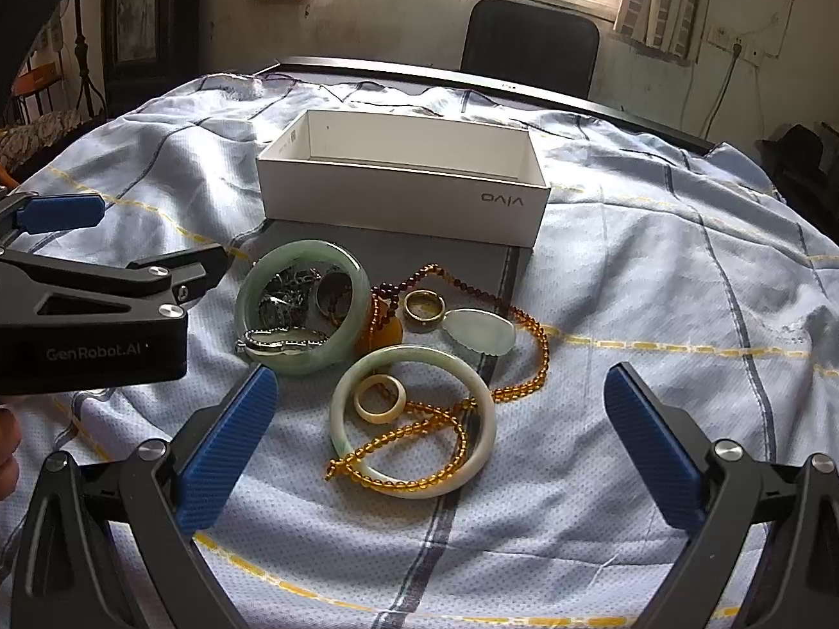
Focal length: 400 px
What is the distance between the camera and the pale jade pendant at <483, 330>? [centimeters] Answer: 20 cm.
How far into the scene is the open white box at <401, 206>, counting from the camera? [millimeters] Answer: 242 mm.
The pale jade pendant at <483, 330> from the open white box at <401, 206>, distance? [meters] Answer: 0.09 m.
